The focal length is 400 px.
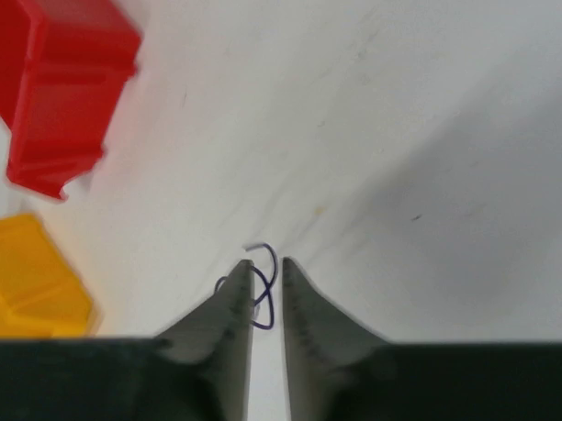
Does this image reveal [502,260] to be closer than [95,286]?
Yes

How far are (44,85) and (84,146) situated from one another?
8.4 centimetres

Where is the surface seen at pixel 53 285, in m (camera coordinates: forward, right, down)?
(0.410, -0.241, 0.080)

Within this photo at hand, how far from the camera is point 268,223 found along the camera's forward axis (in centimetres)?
26.0

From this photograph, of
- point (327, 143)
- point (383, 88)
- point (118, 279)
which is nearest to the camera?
point (383, 88)

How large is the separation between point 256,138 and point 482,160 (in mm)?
129

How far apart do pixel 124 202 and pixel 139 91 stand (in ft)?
0.333

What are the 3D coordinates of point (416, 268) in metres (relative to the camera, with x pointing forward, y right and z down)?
(0.208, 0.071, 0.030)

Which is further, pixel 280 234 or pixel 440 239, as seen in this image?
pixel 280 234

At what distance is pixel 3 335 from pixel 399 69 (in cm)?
50.6

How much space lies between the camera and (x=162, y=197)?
318mm

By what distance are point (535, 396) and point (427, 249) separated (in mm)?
182

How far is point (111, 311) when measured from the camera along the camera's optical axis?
0.412 meters

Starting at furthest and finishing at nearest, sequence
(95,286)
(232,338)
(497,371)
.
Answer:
(95,286), (232,338), (497,371)

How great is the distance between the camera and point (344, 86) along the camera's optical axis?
8.24 inches

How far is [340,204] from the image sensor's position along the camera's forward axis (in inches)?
8.91

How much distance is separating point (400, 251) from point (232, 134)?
12.9 cm

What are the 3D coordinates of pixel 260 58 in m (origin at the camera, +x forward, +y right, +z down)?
(0.235, -0.012, -0.090)

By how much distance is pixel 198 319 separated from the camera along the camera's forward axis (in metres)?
0.086

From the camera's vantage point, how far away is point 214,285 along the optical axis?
307mm

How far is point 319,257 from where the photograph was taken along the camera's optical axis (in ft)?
0.797

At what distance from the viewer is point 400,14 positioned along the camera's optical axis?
0.186m

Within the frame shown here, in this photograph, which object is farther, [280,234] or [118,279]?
[118,279]
